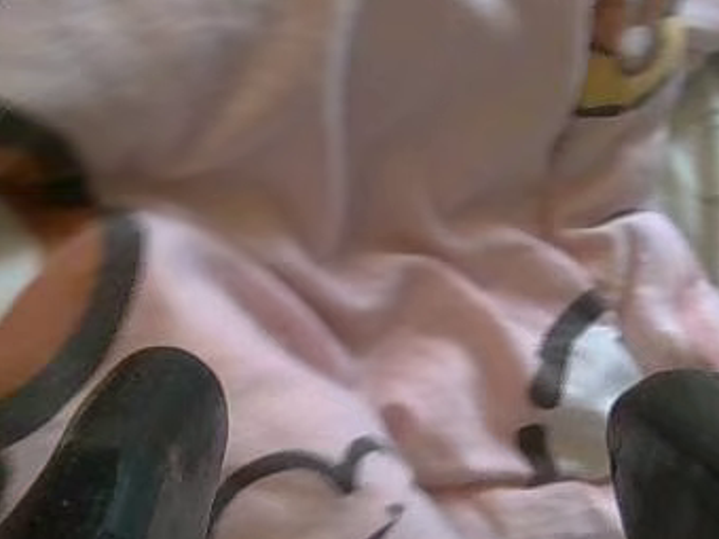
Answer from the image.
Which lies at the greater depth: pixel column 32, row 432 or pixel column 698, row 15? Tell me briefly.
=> My answer is pixel column 698, row 15.
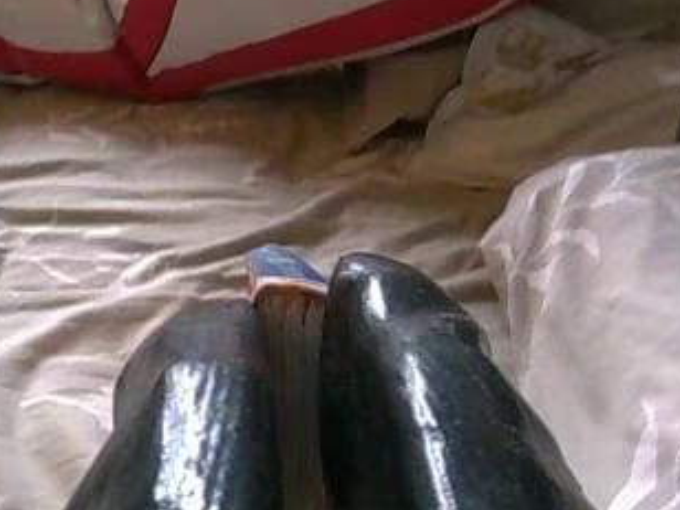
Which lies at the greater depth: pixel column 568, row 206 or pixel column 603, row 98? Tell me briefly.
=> My answer is pixel column 603, row 98.
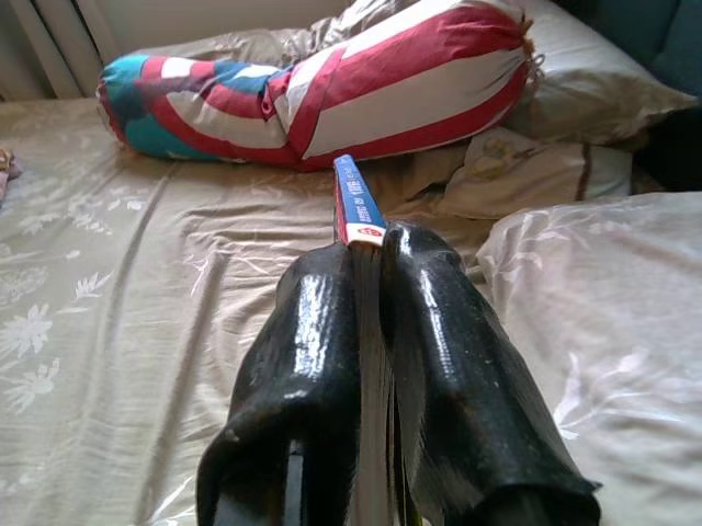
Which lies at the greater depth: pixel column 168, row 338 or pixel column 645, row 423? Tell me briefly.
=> My answer is pixel column 168, row 338.
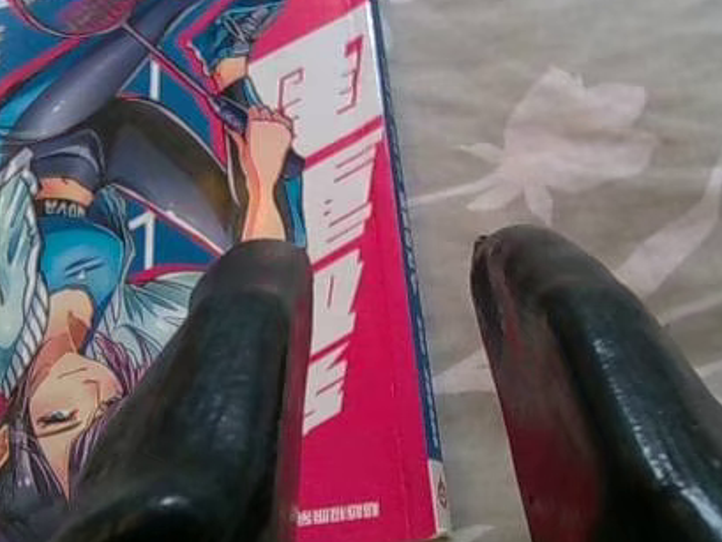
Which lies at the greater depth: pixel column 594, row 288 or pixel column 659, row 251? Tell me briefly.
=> My answer is pixel column 659, row 251.
